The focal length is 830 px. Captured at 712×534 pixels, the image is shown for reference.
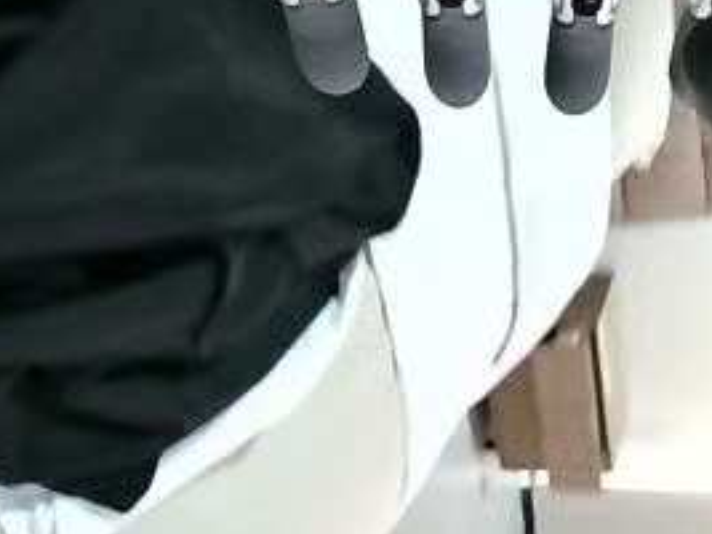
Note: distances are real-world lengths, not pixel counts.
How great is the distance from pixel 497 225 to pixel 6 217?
0.65 m

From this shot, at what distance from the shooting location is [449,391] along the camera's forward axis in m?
0.82

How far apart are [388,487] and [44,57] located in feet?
1.59

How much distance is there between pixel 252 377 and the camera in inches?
16.82

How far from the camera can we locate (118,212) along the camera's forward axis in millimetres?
320

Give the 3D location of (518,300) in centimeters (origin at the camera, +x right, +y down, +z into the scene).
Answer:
(19.3, 4.0, 96.5)

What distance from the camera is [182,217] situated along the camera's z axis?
34.1 cm

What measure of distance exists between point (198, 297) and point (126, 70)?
96mm

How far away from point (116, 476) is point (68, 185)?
0.465ft

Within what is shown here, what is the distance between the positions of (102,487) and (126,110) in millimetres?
164

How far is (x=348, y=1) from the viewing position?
0.16 metres

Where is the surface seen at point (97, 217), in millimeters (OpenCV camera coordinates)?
(-89, -17, 315)

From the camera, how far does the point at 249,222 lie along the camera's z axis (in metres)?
0.37

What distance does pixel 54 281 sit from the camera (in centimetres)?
32.1

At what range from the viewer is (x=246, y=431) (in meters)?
0.46

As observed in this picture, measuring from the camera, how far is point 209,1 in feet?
1.14

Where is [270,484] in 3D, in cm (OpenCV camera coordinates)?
(-4.9, 13.3, 52.2)
